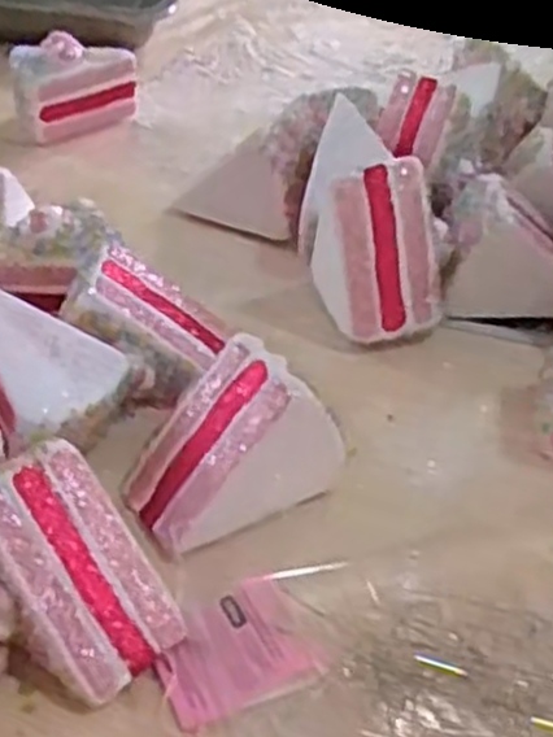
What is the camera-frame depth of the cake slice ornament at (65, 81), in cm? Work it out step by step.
Opposite edges: (12, 85), (136, 85)
Actual size across the line of sight ~ 8.9 cm
Size in pixels = 136 - 12 = 124 px
Focal length ~ 1000 px
Depth = focal length * actual size / size in pixels = 1000 * 8.9 / 124 = 71.8 cm
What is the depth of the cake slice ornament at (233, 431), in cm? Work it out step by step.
Opposite edges: (147, 532), (311, 390)
Actual size across the line of sight ~ 8.9 cm
Size in pixels = sqrt((311 - 147)**2 + (532 - 390)**2) = 217 px
Depth = focal length * actual size / size in pixels = 1000 * 8.9 / 217 = 41.0 cm
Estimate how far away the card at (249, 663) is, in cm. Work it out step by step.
Opposite edges: (160, 683), (297, 622)
Actual size across the line of sight ~ 5.4 cm
Size in pixels = sqrt((297 - 160)**2 + (683 - 622)**2) = 150 px
Depth = focal length * actual size / size in pixels = 1000 * 5.4 / 150 = 36.0 cm
